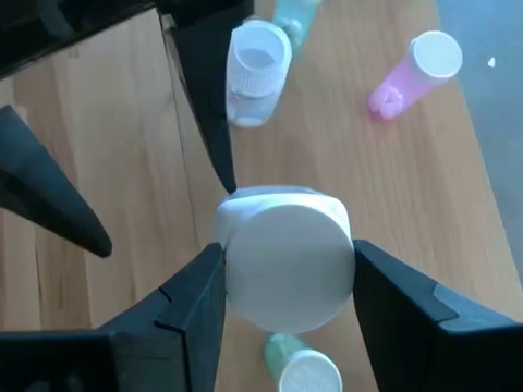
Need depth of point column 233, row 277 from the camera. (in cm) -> Around 9.9 centimeters
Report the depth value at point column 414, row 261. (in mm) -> Around 215 millimeters
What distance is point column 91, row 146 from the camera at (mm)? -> Around 345 millimeters
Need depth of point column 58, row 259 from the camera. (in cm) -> Around 32.2 centimeters
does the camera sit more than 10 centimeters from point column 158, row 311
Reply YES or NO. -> NO
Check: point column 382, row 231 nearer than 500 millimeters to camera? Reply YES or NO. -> YES
